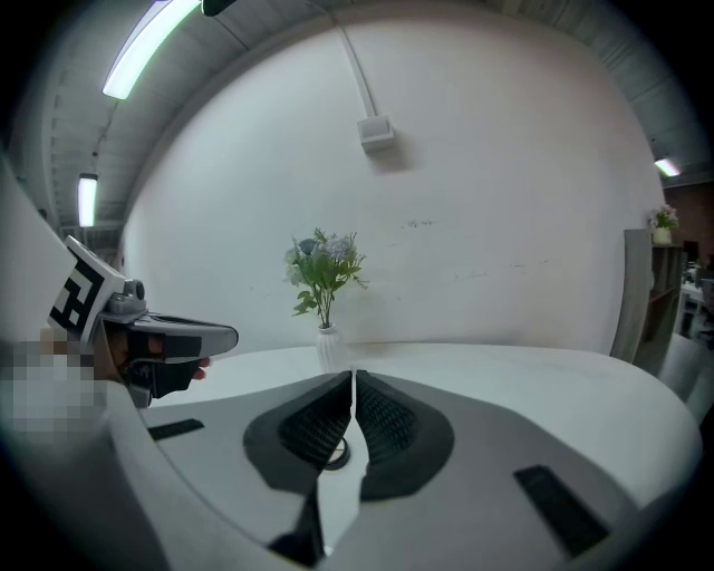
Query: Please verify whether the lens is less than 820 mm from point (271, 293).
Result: Yes.
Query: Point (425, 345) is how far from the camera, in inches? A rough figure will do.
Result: I'd say 16 in.
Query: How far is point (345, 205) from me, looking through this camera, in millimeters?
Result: About 423 mm.
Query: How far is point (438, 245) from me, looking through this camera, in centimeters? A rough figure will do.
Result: Approximately 39 cm.
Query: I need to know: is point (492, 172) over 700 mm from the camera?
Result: No.
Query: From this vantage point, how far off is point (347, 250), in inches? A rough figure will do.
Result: It's roughly 12 in from the lens.
